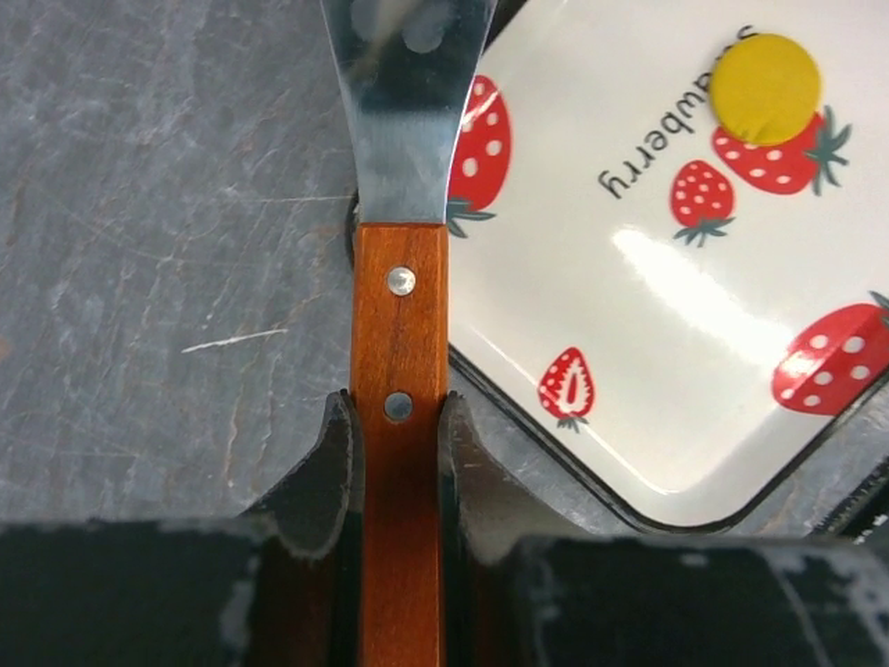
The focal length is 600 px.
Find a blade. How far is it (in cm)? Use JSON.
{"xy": [409, 42], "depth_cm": 13.2}
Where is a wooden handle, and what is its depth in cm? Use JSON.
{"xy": [400, 323], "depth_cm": 13.0}
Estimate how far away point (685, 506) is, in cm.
31.5
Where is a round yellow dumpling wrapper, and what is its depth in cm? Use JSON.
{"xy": [764, 79], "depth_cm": 30.2}
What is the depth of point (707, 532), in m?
0.307
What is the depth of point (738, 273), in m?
0.312
